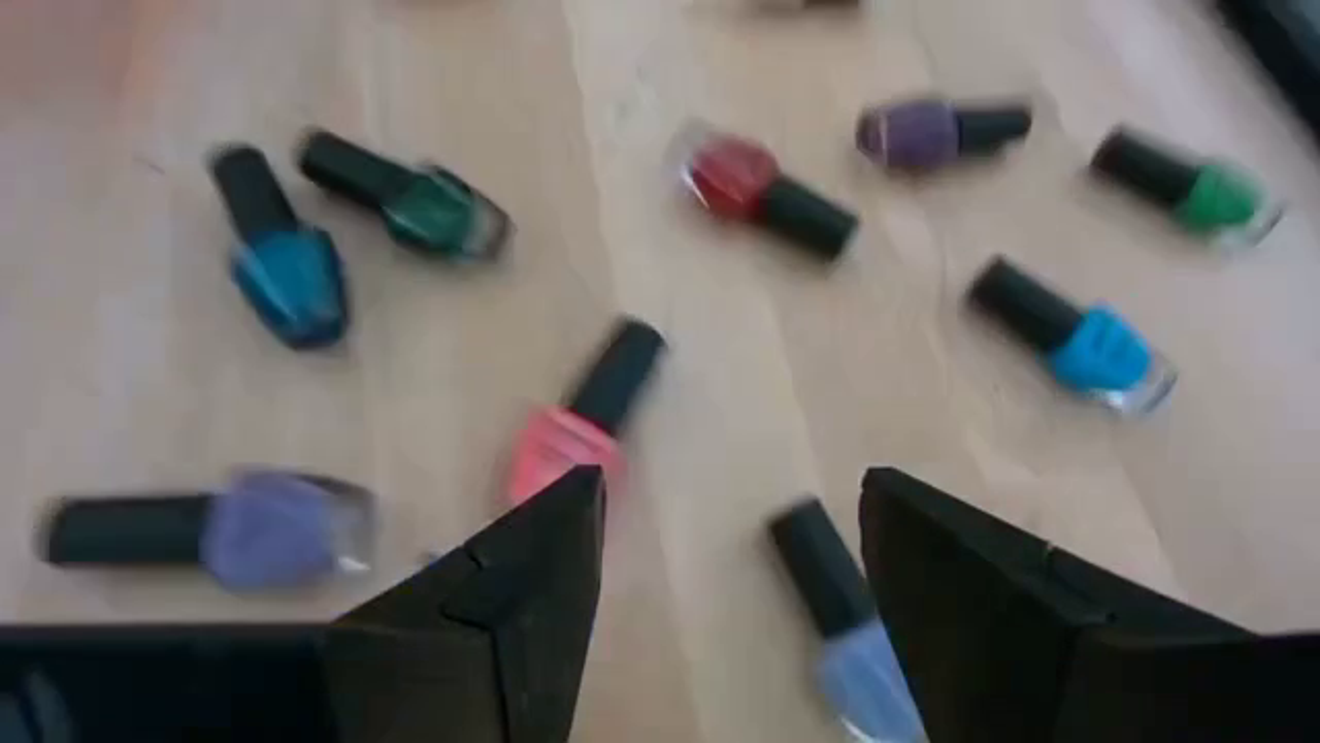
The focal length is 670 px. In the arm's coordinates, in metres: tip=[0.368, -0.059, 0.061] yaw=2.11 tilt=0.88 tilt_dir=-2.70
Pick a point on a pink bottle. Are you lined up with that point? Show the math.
Pink bottle: pixel (582, 430)
Where the gripper would land, going straight down: (679, 572)
Error right in the picture ≈ -0.025 m
Error up in the picture ≈ 0.029 m
Picture right, in the arm's axes = (cos(yaw), sin(yaw)) = (cos(2.11), sin(2.11)) = (-0.513, 0.858)
Picture up, in the arm's axes = (-sin(yaw), cos(yaw)) = (-0.858, -0.513)
Move = error right · picture right + error up · picture up = -0.025 · (-0.513, 0.858) + 0.029 · (-0.858, -0.513) = (-0.012, -0.036) m
Goal = tip + move = (0.368, -0.059) + (-0.012, -0.036) = (0.356, -0.095) m
Length of the move = √((-0.012)² + (-0.036)²) = 0.038 m
Lined up (within 0.02 m)? 0.038 ≥ 0.02, so no
